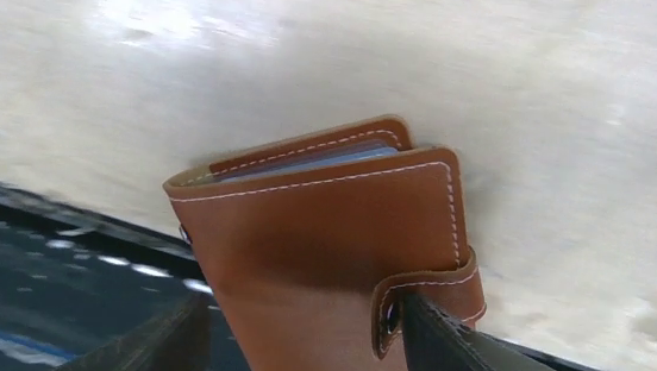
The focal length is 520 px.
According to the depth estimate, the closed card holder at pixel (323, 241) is 139 mm from the camera.
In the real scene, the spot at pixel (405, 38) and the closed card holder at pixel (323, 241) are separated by 55 mm, point to point.
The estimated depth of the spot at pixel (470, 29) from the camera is 124 mm.
